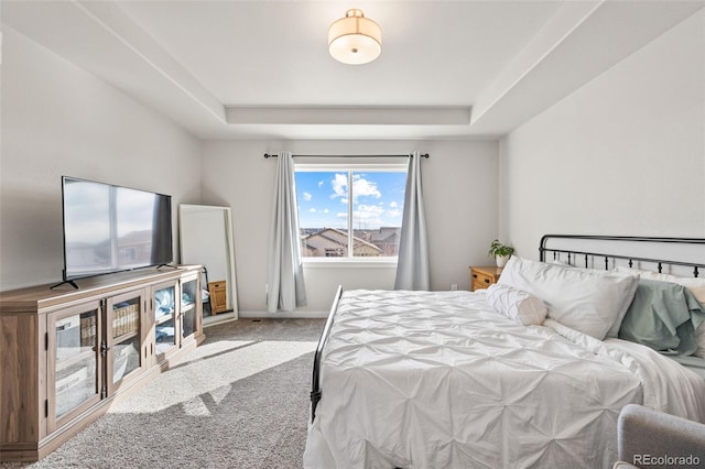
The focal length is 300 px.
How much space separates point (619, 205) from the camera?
2199 mm

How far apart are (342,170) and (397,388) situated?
3.38 metres

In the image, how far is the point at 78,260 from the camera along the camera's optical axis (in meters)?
2.02

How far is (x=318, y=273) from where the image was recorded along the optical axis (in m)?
4.25

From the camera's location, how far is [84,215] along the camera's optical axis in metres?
2.07

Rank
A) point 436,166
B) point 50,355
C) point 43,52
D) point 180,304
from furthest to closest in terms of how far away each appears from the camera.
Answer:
point 436,166 → point 180,304 → point 43,52 → point 50,355

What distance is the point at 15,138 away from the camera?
6.24ft

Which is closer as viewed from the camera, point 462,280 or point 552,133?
point 552,133

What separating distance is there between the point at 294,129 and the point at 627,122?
3.14 metres

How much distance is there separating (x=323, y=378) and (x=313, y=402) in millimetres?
122

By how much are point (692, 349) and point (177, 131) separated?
15.6 feet

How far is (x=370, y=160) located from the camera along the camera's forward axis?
420 centimetres

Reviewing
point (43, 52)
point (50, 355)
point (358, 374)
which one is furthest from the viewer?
point (43, 52)

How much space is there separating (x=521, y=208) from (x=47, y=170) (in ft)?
14.5

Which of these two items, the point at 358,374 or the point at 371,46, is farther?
the point at 371,46

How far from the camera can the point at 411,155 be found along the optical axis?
411 centimetres

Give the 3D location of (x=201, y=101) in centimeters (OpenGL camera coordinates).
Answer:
(-151, 132, -298)

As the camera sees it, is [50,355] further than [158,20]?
No

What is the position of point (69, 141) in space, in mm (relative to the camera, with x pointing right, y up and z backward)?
(-2126, 700, -2254)

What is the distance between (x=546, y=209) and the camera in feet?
10.1

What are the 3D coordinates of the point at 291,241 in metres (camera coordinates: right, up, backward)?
(-0.83, -0.10, -4.09)

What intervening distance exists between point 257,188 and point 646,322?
13.3 feet

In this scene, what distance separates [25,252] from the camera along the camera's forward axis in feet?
6.45
